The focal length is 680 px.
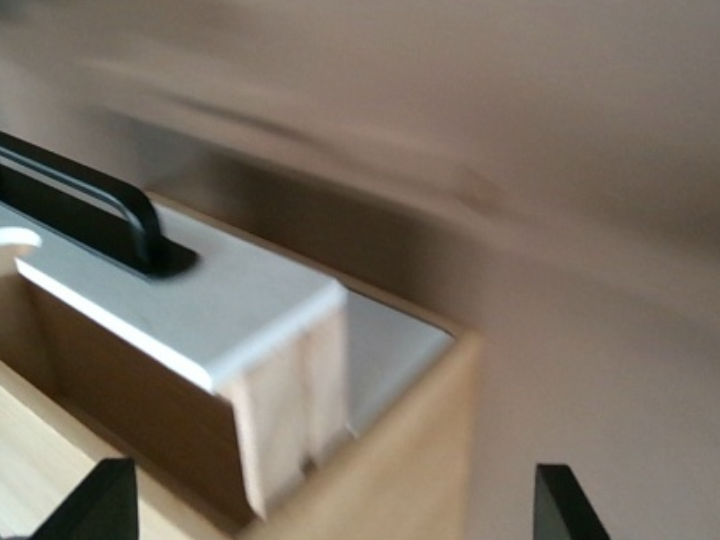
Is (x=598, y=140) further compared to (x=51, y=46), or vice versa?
(x=51, y=46)

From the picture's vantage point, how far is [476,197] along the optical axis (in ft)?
1.25

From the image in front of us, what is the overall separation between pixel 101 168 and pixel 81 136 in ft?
0.12

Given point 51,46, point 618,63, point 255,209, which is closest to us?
point 618,63

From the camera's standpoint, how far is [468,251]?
40.2cm

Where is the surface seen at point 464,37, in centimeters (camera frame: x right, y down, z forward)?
(5.4, -12.0, 33.8)

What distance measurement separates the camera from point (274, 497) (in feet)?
1.07

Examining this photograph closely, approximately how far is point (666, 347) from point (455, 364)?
0.12 meters

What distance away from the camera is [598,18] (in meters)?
0.29

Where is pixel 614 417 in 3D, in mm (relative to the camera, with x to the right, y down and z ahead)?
(148, 85, 392)

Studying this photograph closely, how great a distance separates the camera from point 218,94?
1.561 ft

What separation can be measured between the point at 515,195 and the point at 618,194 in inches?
2.24

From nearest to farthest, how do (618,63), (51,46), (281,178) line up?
(618,63), (281,178), (51,46)

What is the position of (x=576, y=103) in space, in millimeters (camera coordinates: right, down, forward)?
(104, -80, 317)

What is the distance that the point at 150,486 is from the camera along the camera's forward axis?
33.0cm

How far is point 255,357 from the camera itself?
274 mm

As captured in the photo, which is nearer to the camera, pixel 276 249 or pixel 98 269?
pixel 98 269

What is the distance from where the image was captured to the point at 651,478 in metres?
0.40

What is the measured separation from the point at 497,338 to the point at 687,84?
194 mm

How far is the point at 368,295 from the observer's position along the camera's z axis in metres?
0.46

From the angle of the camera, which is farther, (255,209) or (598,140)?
(255,209)

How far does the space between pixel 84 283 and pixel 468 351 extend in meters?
0.23

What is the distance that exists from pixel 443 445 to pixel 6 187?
309 millimetres
